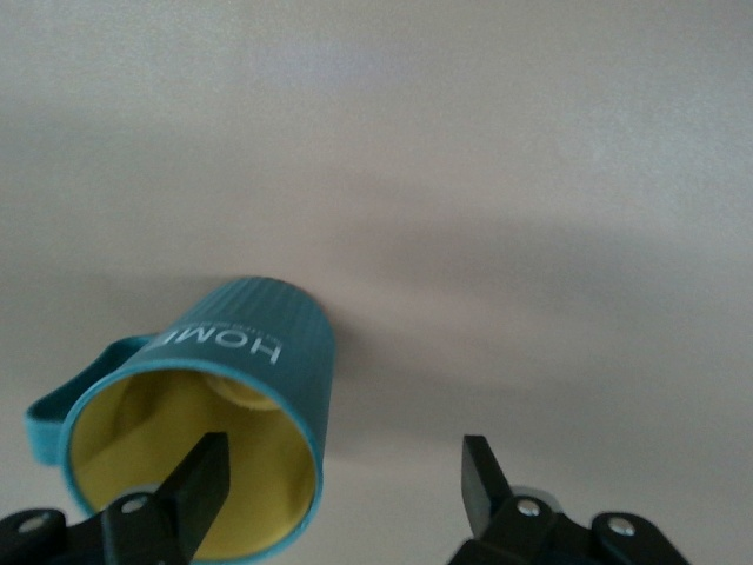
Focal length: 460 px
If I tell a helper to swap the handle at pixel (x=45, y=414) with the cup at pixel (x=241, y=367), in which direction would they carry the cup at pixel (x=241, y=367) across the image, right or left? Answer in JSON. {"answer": "left"}
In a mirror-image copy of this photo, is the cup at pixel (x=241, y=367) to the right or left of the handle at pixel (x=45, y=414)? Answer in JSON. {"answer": "left"}
